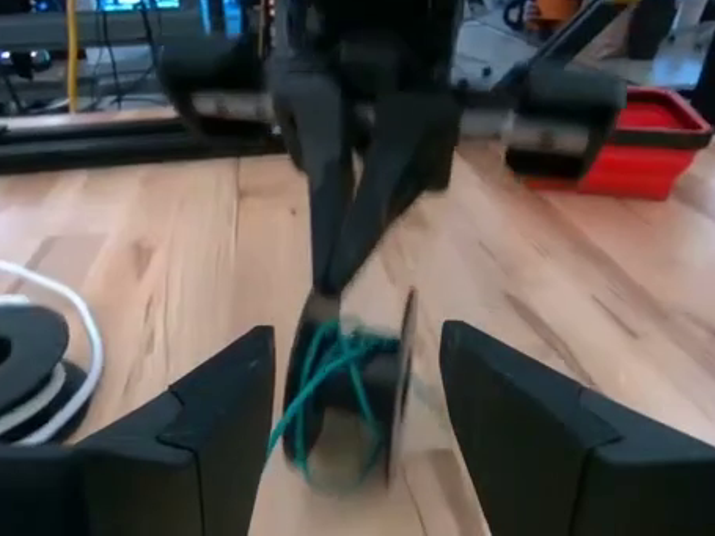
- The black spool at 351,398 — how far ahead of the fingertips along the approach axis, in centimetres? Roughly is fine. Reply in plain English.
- The forward distance from the fingertips along the tool axis to the black spool at 351,398 is 4 cm.
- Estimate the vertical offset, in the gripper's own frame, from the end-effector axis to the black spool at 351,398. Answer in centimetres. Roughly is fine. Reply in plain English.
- For the arm to point straight at the black spool at 351,398, its up/down shift in the gripper frame is 4 cm down.
